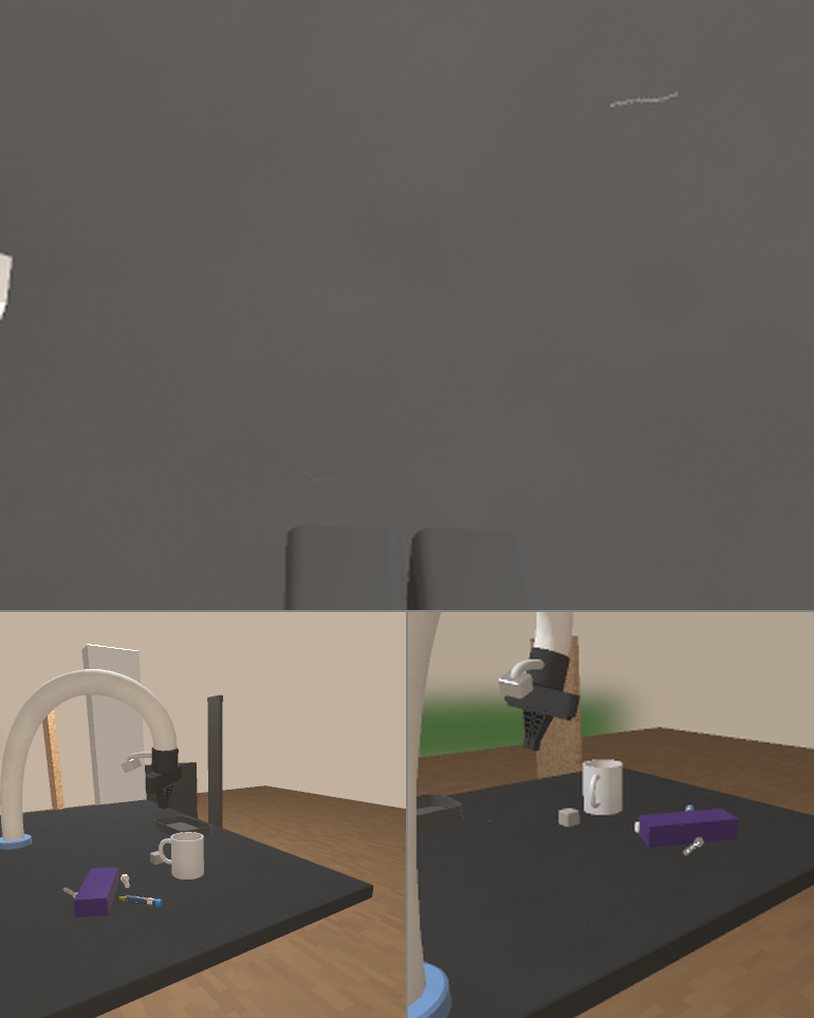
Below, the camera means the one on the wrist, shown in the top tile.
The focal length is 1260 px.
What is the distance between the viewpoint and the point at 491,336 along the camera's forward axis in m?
0.253

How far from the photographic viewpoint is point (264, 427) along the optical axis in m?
0.248

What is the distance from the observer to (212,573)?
10.15 inches

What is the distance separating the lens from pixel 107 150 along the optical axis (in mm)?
220

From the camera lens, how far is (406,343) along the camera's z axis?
0.249m

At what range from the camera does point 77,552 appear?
24.8 cm

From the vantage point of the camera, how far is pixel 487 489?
0.875 ft

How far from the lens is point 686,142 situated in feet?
0.812
